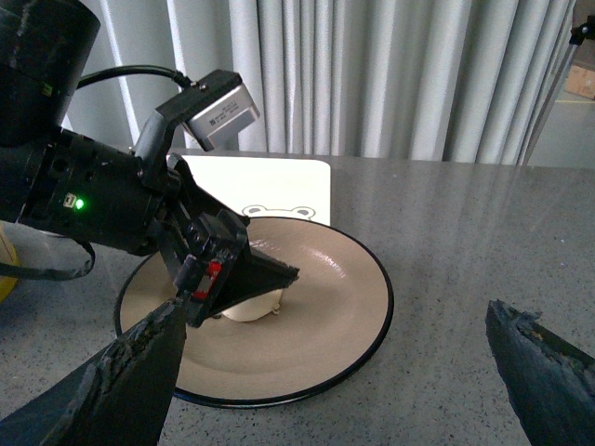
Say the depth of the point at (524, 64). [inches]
23.4
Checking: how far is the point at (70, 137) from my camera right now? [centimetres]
18.7
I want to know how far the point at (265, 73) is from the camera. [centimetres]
65.6
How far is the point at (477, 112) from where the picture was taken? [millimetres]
652
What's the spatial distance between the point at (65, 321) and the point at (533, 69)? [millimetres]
740
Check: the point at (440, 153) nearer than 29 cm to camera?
no
